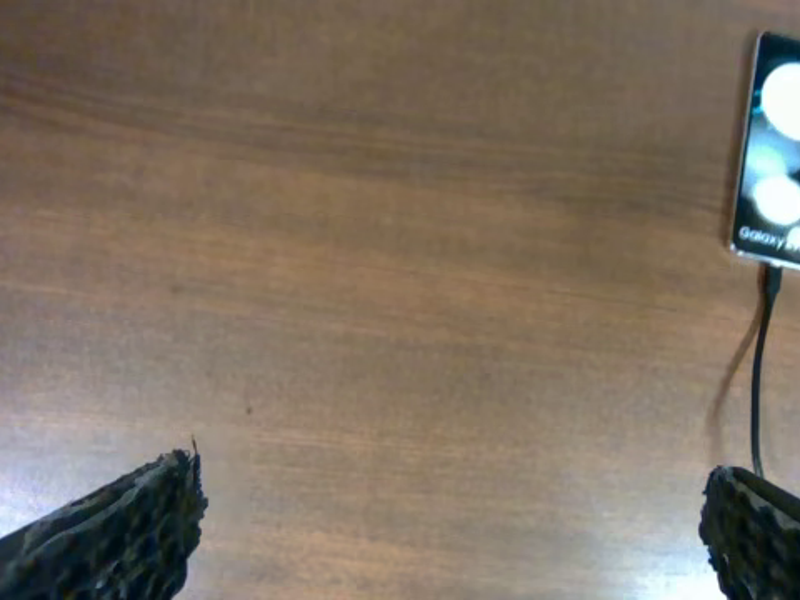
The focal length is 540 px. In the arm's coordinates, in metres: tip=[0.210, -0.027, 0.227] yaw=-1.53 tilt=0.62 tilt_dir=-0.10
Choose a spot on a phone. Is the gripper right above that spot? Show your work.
Phone: pixel (799, 90)
Spot straight below the gripper: (422, 414)
Gap right in the picture: about 0.266 m
Gap up in the picture: about 0.228 m
Picture right, in the arm's axes = (cos(yaw), sin(yaw)) = (cos(-1.53), sin(-1.53)) = (0.041, -0.999)
Picture up, in the arm's axes = (-sin(yaw), cos(yaw)) = (0.999, 0.041)
Move = gap right * picture right + gap up * picture up = 0.266 * (0.041, -0.999) + 0.228 * (0.999, 0.041) = (0.239, -0.256) m
Goal = tip + move = (0.210, -0.027) + (0.239, -0.256) = (0.449, -0.283) m
Length of the move = sqrt(0.239^2 + (-0.256)^2) = 0.350 m
Lined up (within 0.02 m)? 0.350 >= 0.02, so no
